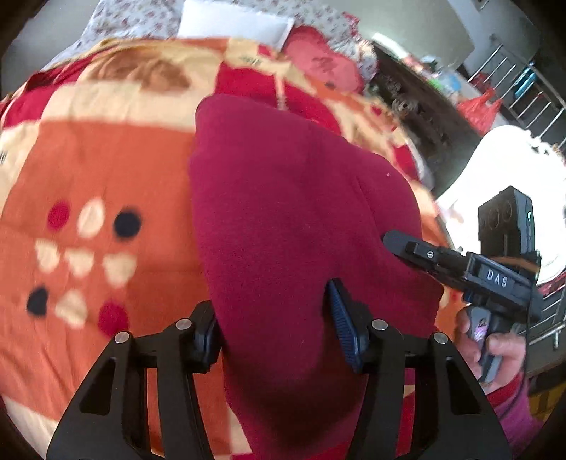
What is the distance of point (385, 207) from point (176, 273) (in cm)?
17.9

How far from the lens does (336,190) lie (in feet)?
0.498

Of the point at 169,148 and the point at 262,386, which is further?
the point at 169,148

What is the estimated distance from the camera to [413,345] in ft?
0.212

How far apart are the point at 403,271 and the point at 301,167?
10.5cm

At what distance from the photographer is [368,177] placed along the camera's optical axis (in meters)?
0.165

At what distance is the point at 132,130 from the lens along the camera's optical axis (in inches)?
7.22

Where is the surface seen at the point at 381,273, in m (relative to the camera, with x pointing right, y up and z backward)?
(0.068, -0.028, -0.132)

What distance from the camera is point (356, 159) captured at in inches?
6.81

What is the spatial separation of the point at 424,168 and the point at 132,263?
1.025 metres

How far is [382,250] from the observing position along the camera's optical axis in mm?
140

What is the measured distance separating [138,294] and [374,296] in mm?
177

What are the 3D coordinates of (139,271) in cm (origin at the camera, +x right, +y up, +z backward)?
(-11.7, -3.3, -15.3)

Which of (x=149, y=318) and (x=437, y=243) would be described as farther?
(x=437, y=243)

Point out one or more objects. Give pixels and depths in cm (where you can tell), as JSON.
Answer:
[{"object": "white pillow", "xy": [233, 21]}, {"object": "red heart cushion", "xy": [322, 67], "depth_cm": 66.6}, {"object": "floral quilt", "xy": [130, 17]}, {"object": "dark red fleece garment", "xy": [283, 219]}]

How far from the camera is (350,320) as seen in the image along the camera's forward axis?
81mm

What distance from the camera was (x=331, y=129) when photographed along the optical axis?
1.320 feet

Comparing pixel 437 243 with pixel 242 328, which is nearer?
pixel 242 328
